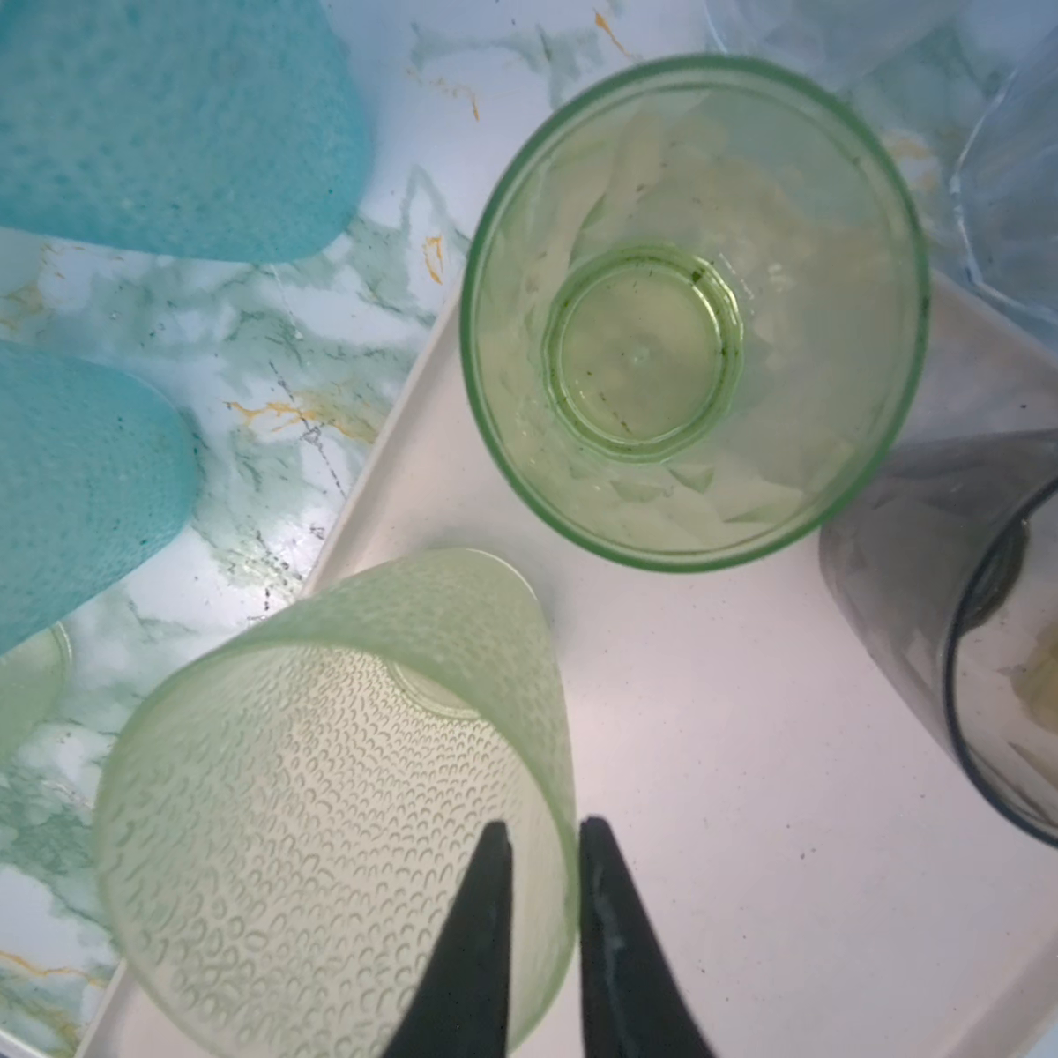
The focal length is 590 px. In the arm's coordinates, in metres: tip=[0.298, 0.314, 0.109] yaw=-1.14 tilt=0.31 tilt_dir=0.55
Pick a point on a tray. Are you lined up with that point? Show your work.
Tray: at (867, 923)
Where the gripper would land: (544, 634)
Gap right in the image ≈ 0.107 m
Gap up in the image ≈ -0.095 m
Image right, in the arm's axes = (cos(yaw), sin(yaw)) = (cos(-1.14), sin(-1.14)) = (0.418, -0.909)
Image up, in the arm's axes = (-sin(yaw), cos(yaw)) = (0.909, 0.418)
Move = gap right × image right + gap up × image up = 0.107 × (0.418, -0.909) + (-0.095) × (0.909, 0.418) = (-0.042, -0.137) m
Target = tip + move = (0.298, 0.314) + (-0.042, -0.137) = (0.256, 0.177) m
Length of the move = √((-0.042)² + (-0.137)²) = 0.143 m
Lined up (within 0.02 m)? 0.143 ≥ 0.02, so no
